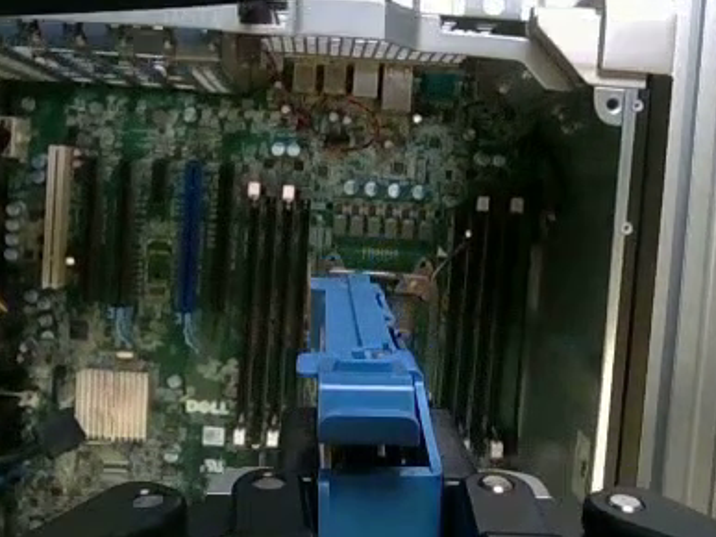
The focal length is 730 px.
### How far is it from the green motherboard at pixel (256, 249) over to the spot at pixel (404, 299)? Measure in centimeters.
9.7

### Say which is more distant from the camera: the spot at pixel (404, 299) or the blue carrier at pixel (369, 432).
spot at pixel (404, 299)

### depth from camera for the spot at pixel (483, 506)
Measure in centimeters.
10.7

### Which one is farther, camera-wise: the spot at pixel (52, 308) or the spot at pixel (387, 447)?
spot at pixel (52, 308)

